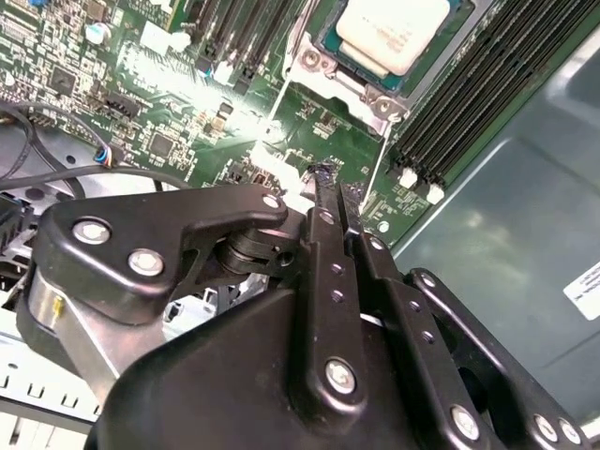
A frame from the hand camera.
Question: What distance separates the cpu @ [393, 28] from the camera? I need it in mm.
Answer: It's about 176 mm away.

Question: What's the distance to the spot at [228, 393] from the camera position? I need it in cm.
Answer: The depth is 6 cm.

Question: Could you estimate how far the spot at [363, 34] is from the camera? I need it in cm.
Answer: Looks like 18 cm.

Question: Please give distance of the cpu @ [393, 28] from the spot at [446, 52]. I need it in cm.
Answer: roughly 3 cm

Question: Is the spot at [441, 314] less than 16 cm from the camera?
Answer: yes

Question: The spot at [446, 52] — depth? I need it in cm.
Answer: It's about 19 cm away.

